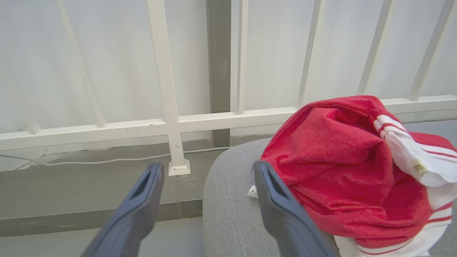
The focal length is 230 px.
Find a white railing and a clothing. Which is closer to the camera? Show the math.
White railing: at (176, 124), depth ≈ 67.0 cm
Clothing: at (372, 175), depth ≈ 18.8 cm
Compare the depths: 18.8 < 67.0
Closer to the camera: clothing
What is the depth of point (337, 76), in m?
0.924
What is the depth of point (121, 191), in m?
0.702
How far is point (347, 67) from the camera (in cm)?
90.6
